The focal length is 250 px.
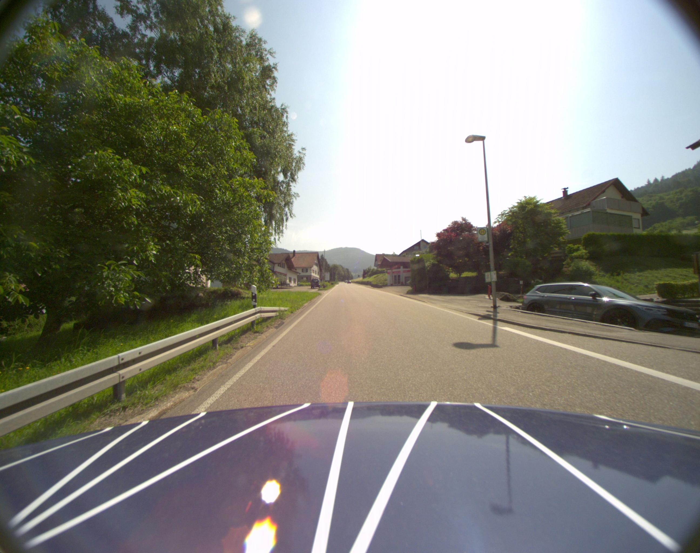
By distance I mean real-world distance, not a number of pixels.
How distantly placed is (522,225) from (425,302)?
17342mm

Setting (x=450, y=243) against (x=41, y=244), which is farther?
(x=450, y=243)

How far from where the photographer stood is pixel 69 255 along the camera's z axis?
16.5ft

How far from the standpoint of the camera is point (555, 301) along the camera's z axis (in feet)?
30.6

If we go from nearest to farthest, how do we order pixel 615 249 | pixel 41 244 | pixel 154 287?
pixel 41 244 → pixel 154 287 → pixel 615 249

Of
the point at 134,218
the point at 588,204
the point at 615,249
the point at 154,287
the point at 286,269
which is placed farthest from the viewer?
the point at 286,269

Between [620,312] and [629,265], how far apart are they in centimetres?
2148

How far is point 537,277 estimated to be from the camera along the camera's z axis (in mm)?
21068

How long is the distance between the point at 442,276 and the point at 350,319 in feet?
59.2

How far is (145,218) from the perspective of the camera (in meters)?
6.40

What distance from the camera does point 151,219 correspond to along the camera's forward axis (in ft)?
21.5

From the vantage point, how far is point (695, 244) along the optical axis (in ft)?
78.1

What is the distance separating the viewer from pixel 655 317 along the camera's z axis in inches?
262

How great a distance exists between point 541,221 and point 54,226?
1139 inches

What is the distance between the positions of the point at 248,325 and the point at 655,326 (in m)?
10.8

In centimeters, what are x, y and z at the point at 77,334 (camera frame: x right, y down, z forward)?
(-1236, 250, 1112)

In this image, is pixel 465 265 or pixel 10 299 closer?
pixel 10 299

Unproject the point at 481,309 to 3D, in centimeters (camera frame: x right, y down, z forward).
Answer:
(639, 146, 1206)

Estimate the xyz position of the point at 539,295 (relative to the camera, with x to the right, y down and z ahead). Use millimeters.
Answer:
(7628, 652, 9940)

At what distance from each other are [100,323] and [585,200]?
45.3 meters

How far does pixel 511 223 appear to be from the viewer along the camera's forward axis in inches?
1006

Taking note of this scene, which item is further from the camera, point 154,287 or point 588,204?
point 588,204

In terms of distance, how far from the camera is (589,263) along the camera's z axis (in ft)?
59.9
